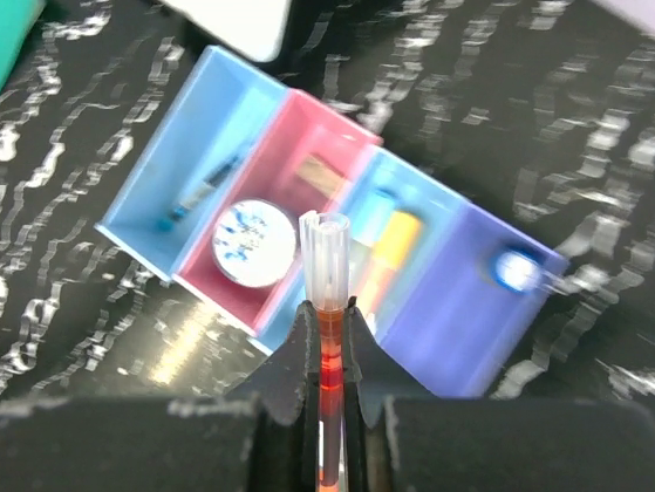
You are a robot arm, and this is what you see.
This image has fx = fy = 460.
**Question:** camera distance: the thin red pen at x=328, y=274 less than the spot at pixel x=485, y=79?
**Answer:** Yes

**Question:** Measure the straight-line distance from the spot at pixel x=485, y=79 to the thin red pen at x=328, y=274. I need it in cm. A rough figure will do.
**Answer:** 32

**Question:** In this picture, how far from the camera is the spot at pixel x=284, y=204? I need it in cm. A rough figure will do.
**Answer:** 40

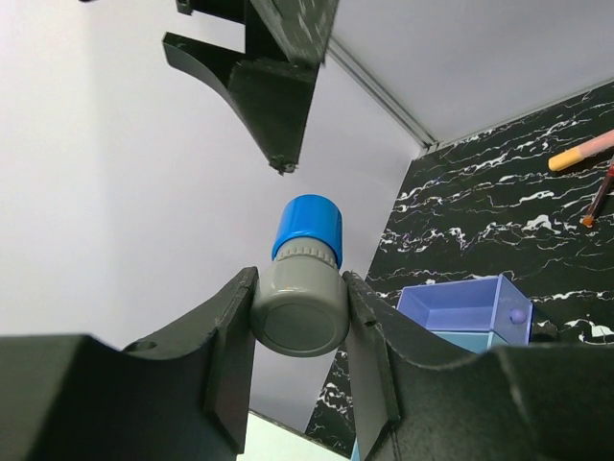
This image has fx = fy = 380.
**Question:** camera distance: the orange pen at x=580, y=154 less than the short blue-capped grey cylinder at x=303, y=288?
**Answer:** No

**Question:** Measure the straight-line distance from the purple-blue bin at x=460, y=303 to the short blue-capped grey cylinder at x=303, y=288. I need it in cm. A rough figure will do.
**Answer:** 51

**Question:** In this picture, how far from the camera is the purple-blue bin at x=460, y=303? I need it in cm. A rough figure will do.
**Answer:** 56

